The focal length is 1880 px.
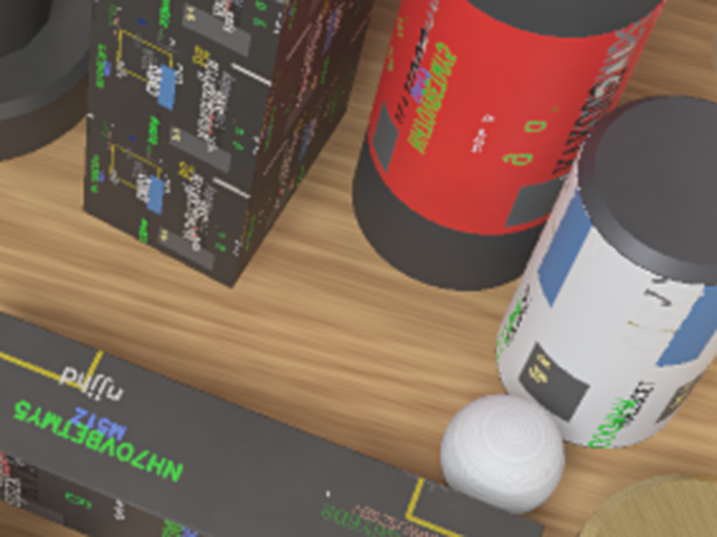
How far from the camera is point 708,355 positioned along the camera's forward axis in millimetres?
608

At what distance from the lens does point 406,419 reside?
652mm

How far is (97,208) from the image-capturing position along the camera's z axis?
66.6 cm

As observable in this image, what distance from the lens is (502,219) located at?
2.094ft
